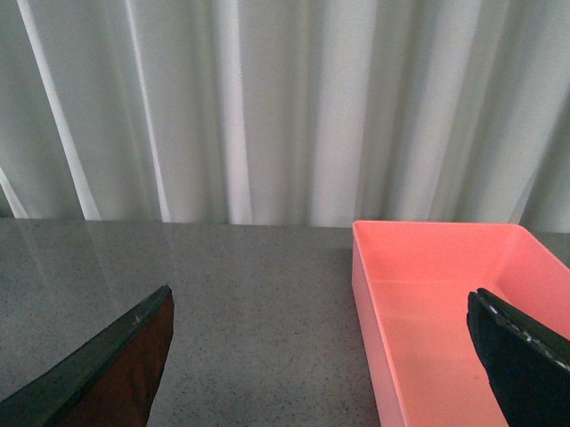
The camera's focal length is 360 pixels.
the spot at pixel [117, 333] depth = 0.078 m.
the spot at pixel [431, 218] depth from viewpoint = 0.692 m.
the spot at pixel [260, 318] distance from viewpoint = 0.491 m.
